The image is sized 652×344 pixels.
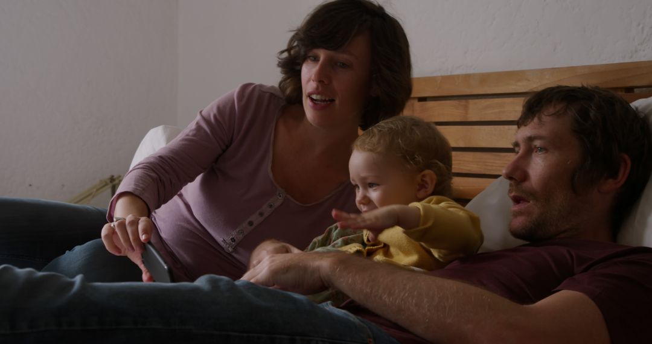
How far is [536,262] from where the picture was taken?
1.10m

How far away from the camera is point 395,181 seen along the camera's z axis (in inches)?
51.7

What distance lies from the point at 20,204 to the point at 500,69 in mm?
1534

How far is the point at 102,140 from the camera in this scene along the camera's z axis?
3.53 metres

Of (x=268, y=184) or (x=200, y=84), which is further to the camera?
(x=200, y=84)

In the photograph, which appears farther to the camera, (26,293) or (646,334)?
(646,334)

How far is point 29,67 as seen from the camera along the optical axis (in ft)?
10.5

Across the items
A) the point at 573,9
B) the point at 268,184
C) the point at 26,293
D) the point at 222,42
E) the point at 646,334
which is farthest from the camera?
the point at 222,42

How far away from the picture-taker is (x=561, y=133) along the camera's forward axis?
128cm

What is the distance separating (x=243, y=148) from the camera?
5.60 ft

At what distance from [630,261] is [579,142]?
0.33 metres

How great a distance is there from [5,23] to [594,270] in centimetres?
300

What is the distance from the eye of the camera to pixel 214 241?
1657 millimetres

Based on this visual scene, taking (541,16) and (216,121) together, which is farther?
(541,16)

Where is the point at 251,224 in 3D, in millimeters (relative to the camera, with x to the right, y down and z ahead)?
(-192, 135, 1637)

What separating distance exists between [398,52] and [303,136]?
0.34 meters

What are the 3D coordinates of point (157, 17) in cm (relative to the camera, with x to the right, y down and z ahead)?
(-97, -89, 368)

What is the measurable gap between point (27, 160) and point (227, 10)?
1.30 meters

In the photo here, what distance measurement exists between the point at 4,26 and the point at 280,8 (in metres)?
1.34

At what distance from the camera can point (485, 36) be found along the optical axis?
2184 mm

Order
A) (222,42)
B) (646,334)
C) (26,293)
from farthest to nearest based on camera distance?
(222,42) → (646,334) → (26,293)

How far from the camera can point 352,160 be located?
1.38 metres

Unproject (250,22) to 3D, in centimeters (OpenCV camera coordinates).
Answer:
(-40, -78, 331)
